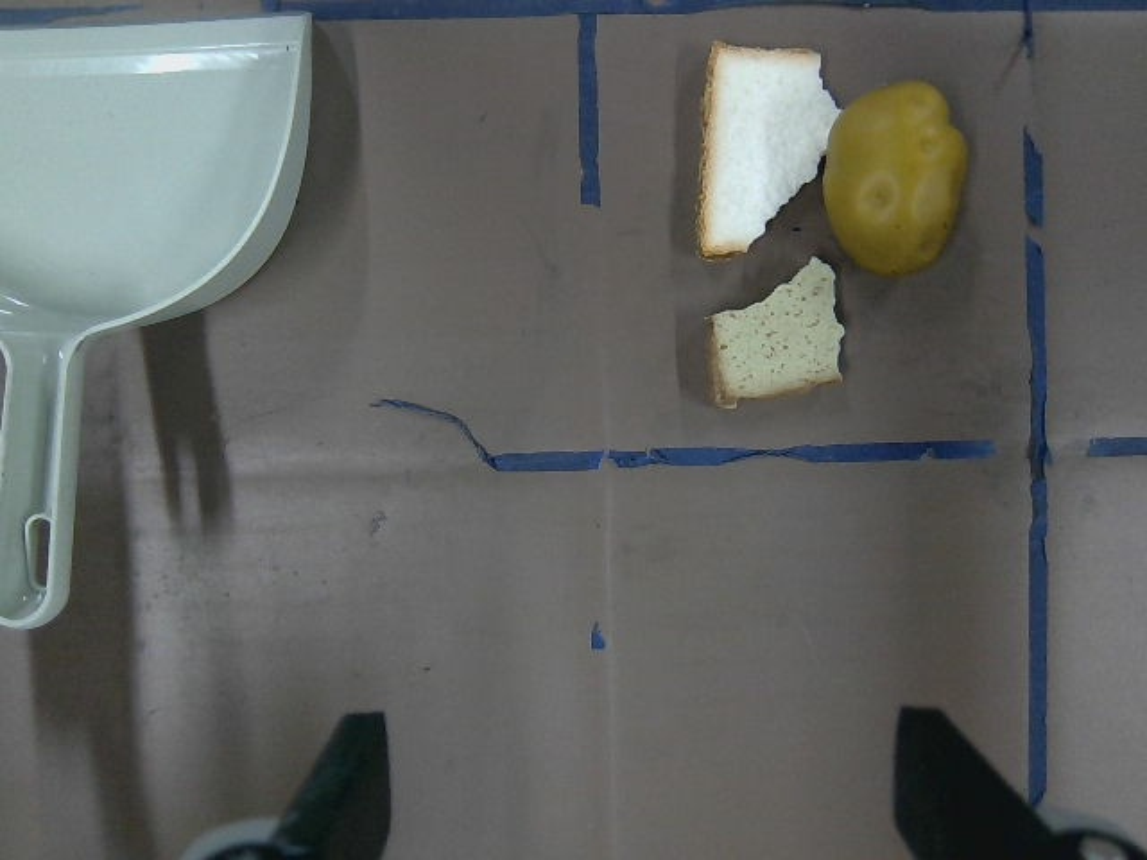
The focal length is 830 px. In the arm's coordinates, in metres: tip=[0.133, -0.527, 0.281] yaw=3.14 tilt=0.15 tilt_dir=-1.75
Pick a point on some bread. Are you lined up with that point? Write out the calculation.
Bread: pixel (771, 111)
Where the gripper would land: (589, 557)
Error right in the image ≈ 0.098 m
Error up in the image ≈ 0.226 m
Image right, in the arm's axes = (cos(yaw), sin(yaw)) = (cos(3.14), sin(3.14)) = (-1.000, 0.002)
Image up, in the arm's axes = (-sin(yaw), cos(yaw)) = (-0.002, -1.000)
Move = error right · image right + error up · image up = 0.098 · (-1.000, 0.002) + 0.226 · (-0.002, -1.000) = (-0.098, -0.226) m
New position = tip + move = (0.133, -0.527) + (-0.098, -0.226) = (0.035, -0.753) m
Length of the move = √((-0.098)² + (-0.226)²) = 0.246 m
Lined up (within 0.02 m)? 0.246 ≥ 0.02, so no
